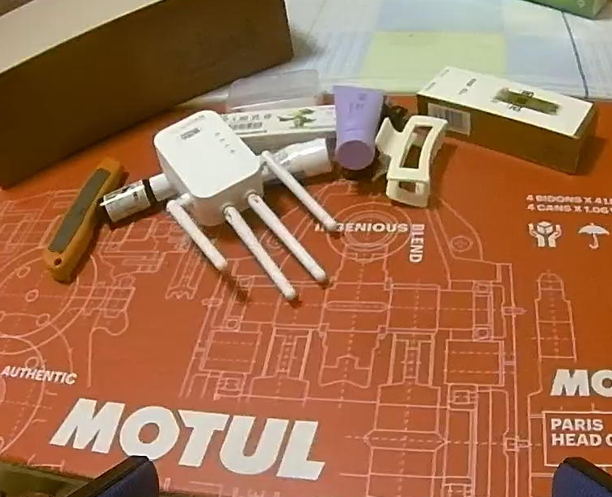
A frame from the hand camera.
Input: 10 in: is the surface at (29, 93) farther than that from the camera?
A: No B: Yes
Output: B
Input: What's the distance from my viewpoint to the surface at (148, 206)?
A: 19.5 in B: 11.8 in
Output: A
Input: Please give distance of the surface at (29, 93) from the surface at (231, 373).
A: 65.6 in B: 13.8 in C: 6.3 in D: 30.1 in
Output: B
